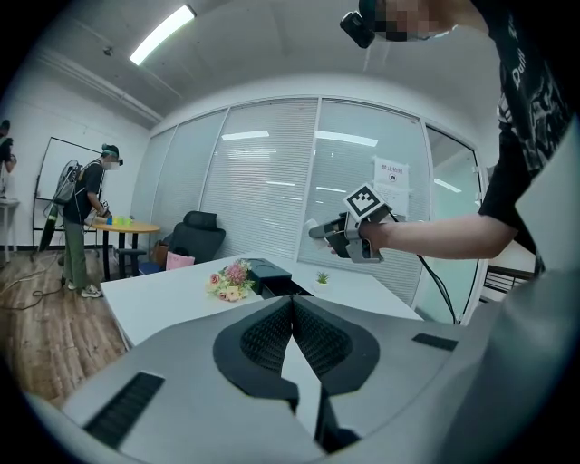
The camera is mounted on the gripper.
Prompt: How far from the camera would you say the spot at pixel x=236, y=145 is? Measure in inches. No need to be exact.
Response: ~50 inches

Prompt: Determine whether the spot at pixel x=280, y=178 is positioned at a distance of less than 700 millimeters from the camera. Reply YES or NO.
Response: NO

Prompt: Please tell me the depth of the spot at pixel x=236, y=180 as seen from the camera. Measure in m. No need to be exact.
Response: ~1.24 meters

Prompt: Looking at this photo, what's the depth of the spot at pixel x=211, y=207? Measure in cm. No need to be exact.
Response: ~129 centimeters

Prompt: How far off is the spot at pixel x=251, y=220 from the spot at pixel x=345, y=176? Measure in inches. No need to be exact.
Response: ~35 inches

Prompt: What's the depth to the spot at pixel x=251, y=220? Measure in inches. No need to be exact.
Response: ~47 inches

